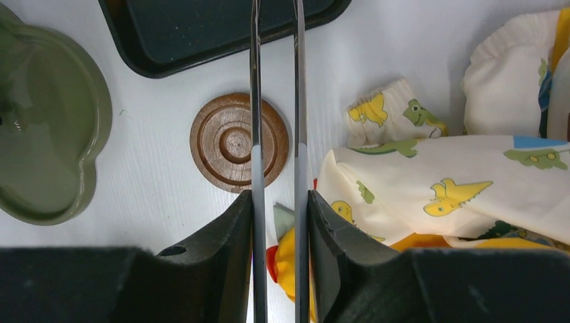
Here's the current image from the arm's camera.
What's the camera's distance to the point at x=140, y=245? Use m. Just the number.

0.38

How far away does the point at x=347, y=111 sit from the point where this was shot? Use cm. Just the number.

26

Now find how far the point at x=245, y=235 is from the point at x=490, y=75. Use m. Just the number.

0.23

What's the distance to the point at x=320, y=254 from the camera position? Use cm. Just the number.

10

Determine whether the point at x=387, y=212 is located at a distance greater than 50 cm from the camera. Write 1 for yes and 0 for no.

0

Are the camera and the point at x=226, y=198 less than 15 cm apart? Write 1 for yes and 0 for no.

0

